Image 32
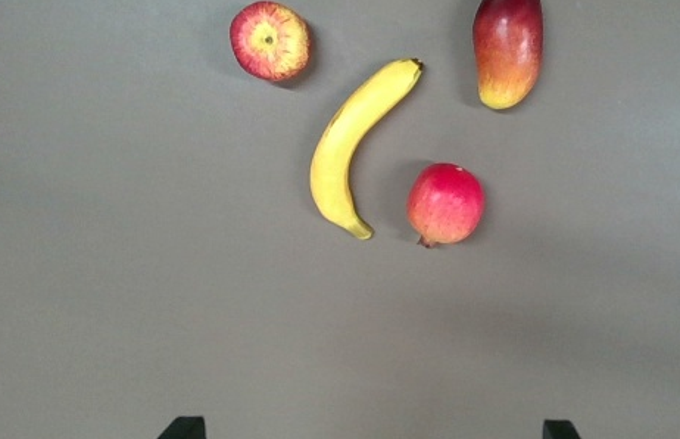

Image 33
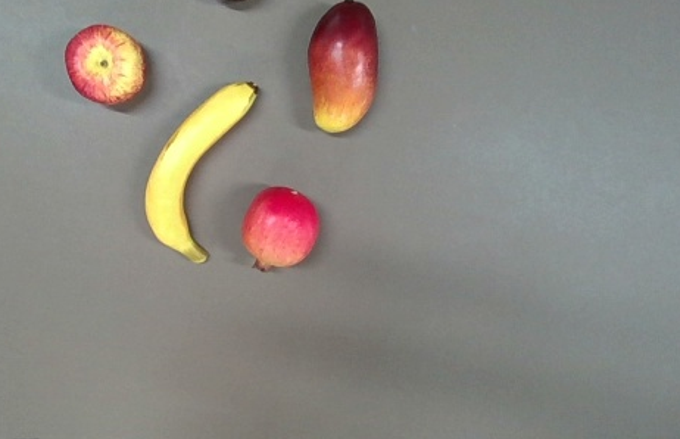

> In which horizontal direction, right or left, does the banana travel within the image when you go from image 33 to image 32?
right
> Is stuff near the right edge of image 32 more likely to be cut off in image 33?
no
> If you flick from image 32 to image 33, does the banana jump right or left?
left
